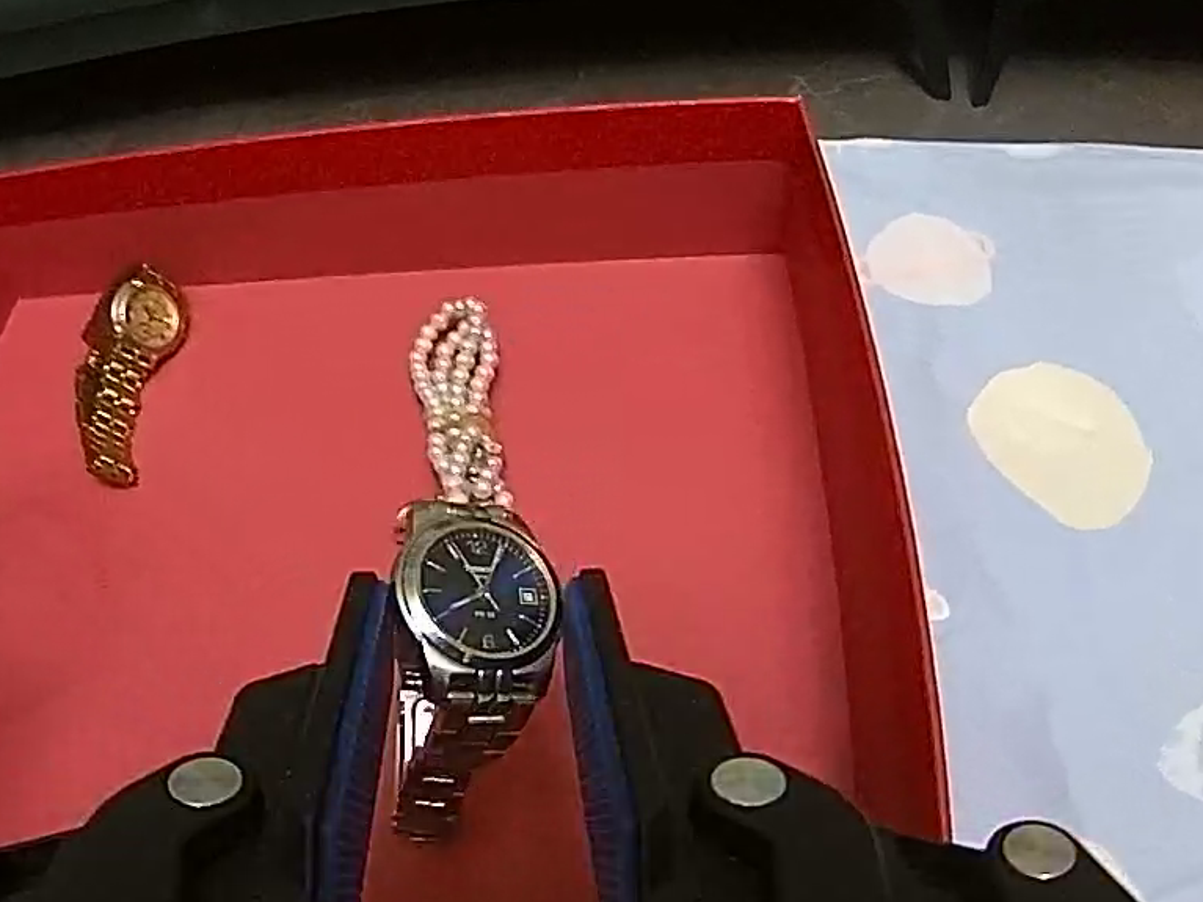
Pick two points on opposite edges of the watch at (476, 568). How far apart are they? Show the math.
Real span ≈ 2.0 cm
Edge pixels: (394, 570), (550, 568)
Apparent span = sqrt((550 - 394)^2 + (570 - 568)^2) = 156 px
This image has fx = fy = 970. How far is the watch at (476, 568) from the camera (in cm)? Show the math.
Depth = focal length * real span / apparent span = 970 * 2.0 / 156 = 12.4 cm
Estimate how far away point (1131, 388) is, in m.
0.195
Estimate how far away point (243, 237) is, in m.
0.257
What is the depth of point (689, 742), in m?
0.084
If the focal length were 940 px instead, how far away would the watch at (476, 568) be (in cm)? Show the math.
Depth = focal length * real span / apparent span = 940 * 2.0 / 156 = 12.1 cm
